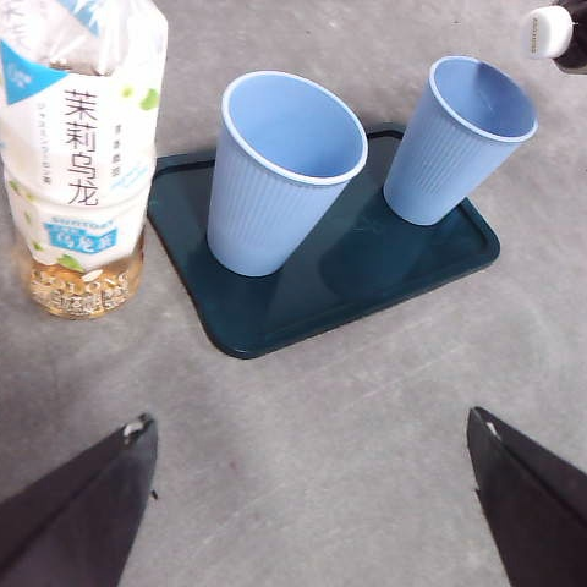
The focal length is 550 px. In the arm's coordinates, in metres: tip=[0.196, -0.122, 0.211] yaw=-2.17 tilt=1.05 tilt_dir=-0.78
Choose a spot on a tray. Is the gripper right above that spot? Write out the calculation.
Tray: pixel (362, 262)
Going straight down, the gripper lands: below the image
Gap right in the image ≈ 0.088 m
Gap up in the image ≈ 0.217 m
Image right, in the arm's axes = (cos(yaw), sin(yaw)) = (cos(-2.17), sin(-2.17)) = (-0.564, -0.826)
Image up, in the arm's axes = (-sin(yaw), cos(yaw)) = (0.826, -0.564)
Move = gap right × image right + gap up × image up = 0.088 × (-0.564, -0.826) + 0.217 × (0.826, -0.564) = (0.130, -0.195) m
New position = tip + move = (0.196, -0.122) + (0.130, -0.195) = (0.326, -0.317) m
Distance to move = √(0.130² + (-0.195)²) = 0.234 m
Lined up (within 0.02 m)? 0.234 ≥ 0.02, so no
